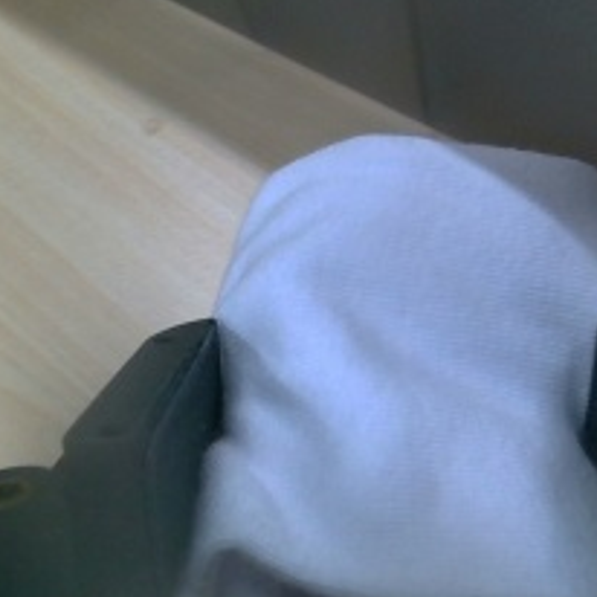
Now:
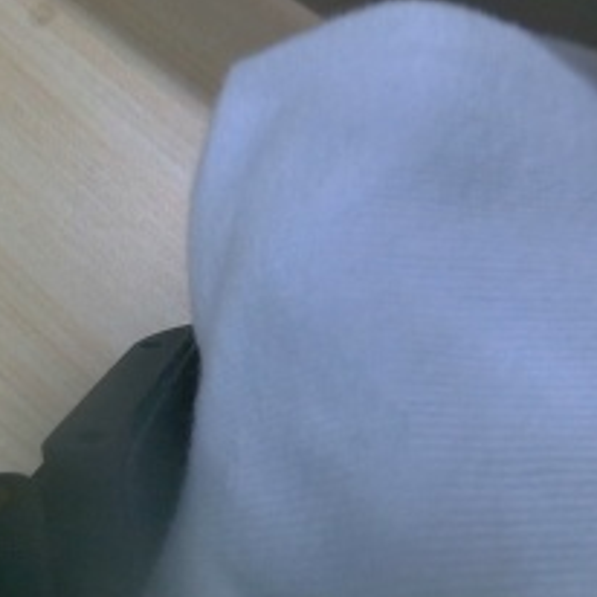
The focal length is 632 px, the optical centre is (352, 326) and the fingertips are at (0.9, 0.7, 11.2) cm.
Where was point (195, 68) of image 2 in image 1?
[277, 156]
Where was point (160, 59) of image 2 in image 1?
[248, 152]
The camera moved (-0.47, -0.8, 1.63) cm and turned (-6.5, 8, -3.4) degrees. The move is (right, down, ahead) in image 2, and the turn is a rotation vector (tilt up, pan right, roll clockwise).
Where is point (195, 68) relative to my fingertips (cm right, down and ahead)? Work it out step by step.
Same point in image 1: (277, 156)
Lens distortion: small
Corrected for the turn = (277, 156) rotated by (6.5, -8, 3.4) degrees = (194, 63)
Parallax in y = 63 - 68 = -5 px, too small to triangulate
Estimated depth ≈ 13.3 cm
Right of the camera = (x - centre x) * depth / focal length = (195 - 352) * 13.3 / 632 = -3.3 cm
Down from the camera = (y - centre y) * depth / focal length = (68 - 326) * 13.3 / 632 = -5.4 cm
From the fingertips = (right, down, depth) - fingertips = (-3.3, -5.4, 13.3) - (0.9, 0.7, 11.2) = (-4.2, -6.1, 2.1) cm
Between the fingers? no
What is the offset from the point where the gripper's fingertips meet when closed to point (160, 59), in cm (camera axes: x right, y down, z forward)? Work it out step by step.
Same point in image 1: (248, 152)
Lens distortion: small
Corrected for the turn = (248, 152) rotated by (6.5, -8, 3.4) degrees = (162, 55)
Parallax in y = 55 - 59 = -4 px, too small to triangulate
Estimated depth ≈ 13.4 cm
Right of the camera = (x - centre x) * depth / focal length = (160 - 352) * 13.4 / 632 = -4.1 cm
Down from the camera = (y - centre y) * depth / focal length = (59 - 326) * 13.4 / 632 = -5.7 cm
From the fingertips = (right, down, depth) - fingertips = (-4.1, -5.7, 13.4) - (0.9, 0.7, 11.2) = (-5.0, -6.4, 2.2) cm
Between the fingers? no
